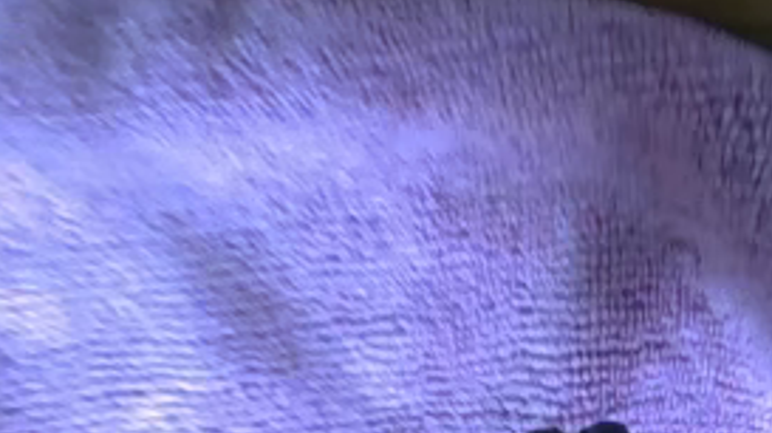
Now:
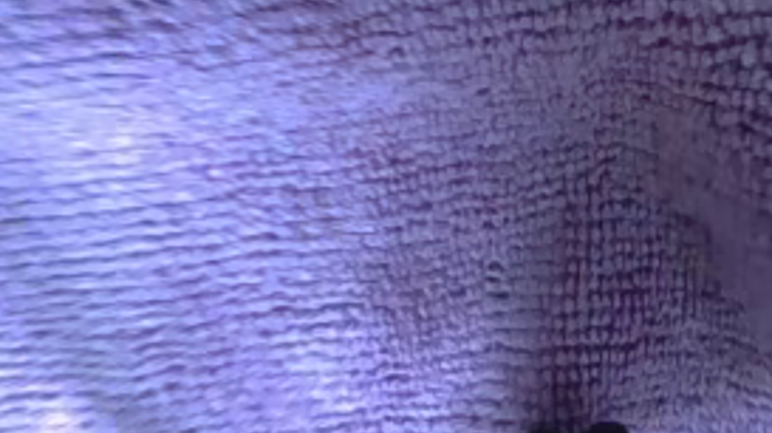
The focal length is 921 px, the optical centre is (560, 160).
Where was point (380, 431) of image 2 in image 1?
[421, 424]
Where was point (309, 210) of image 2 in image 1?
[366, 237]
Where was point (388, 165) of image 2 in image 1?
[433, 200]
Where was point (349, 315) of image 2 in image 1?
[397, 325]
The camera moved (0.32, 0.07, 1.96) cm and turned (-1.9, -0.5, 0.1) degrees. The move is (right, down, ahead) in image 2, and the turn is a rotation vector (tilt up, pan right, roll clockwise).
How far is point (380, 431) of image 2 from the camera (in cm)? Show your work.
Same point in image 1: (421, 424)
Lens distortion: small
Without the rotation = (421, 424) rotated by (1.9, 0.5, -0.1) degrees = (431, 391)
Parallax in x = 431 - 380 = 51 px
Pixels from centre = 431 - 560 = -129 px
Depth = (focal length × move right - pixels from centre × move ahead) / parallax = (921 × 0.32 - (-129) × 1.96) / 51 = (294.72 - (-252.84)) / 51 = 547.56 / 51 = 10.7 cm
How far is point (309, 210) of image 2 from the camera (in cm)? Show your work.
Same point in image 1: (366, 237)
Lens distortion: small
Without the rotation = (366, 237) rotated by (1.9, 0.5, -0.1) degrees = (375, 207)
Parallax in x = 375 - 309 = 66 px
Pixels from centre = 375 - 560 = -185 px
Depth = (focal length × move right - pixels from centre × move ahead) / parallax = (921 × 0.32 - (-185) × 1.96) / 66 = (294.72 - (-362.6)) / 66 = 657.32 / 66 = 10.0 cm
